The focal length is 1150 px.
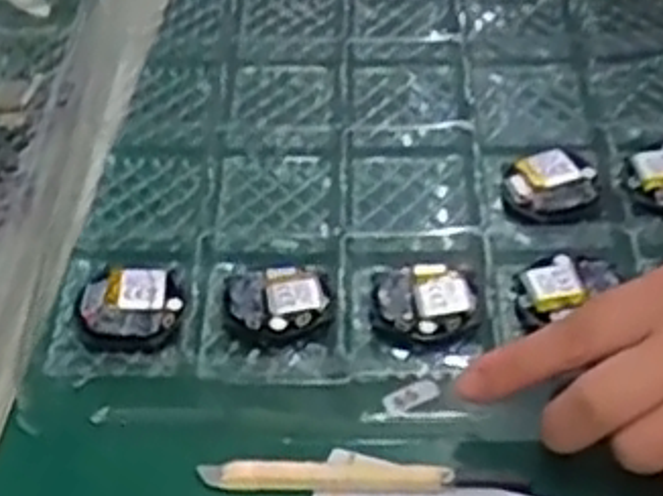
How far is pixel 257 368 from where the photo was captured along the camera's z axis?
43.7 centimetres

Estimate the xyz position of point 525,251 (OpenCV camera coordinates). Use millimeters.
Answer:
(80, 1, 472)

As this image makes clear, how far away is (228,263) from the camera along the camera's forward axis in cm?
47.0

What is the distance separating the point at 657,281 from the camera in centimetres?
38.2

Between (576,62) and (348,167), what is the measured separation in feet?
0.458

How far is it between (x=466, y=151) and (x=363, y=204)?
0.054 metres

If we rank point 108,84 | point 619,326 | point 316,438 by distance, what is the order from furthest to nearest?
point 108,84 > point 316,438 > point 619,326

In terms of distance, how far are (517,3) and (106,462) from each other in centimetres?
34.3

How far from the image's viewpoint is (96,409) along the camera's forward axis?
0.415m

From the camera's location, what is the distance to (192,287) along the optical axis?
453mm

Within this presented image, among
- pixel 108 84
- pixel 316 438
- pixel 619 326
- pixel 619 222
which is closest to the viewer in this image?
pixel 619 326

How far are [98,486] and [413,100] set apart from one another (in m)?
0.245

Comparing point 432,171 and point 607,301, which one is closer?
point 607,301

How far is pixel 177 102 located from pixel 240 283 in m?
0.137

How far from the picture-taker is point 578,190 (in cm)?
49.4

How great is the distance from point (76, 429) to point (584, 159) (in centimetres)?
24.6

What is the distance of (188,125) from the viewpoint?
54.0cm

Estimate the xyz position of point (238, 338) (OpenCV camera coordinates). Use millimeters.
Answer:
(-36, 35, 445)

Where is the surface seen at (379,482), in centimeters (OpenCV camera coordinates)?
(1.7, 8.1, 39.4)

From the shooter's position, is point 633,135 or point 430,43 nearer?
point 633,135

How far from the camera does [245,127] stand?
53.9cm

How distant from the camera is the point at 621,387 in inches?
14.17

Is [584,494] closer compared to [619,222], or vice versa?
[584,494]
